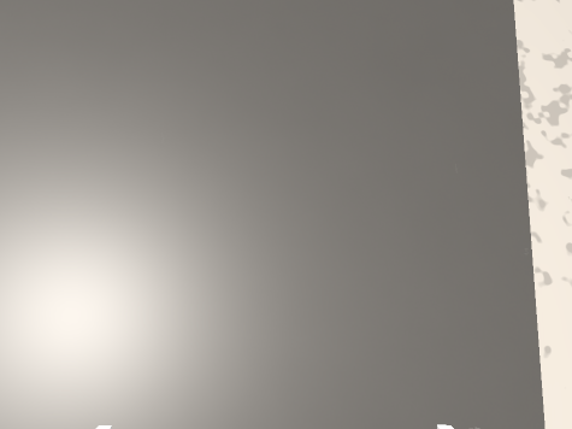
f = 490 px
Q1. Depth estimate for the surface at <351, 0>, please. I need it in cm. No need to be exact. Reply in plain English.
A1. The depth is 20 cm.

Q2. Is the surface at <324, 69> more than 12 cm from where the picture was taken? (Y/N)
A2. Y

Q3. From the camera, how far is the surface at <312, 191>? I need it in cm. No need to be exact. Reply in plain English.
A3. 17 cm or so.

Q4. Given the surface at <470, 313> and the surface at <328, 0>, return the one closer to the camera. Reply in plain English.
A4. The surface at <470, 313> sits closer.

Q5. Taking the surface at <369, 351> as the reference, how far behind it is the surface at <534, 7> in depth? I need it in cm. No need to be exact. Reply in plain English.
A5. It's 6 cm farther away.

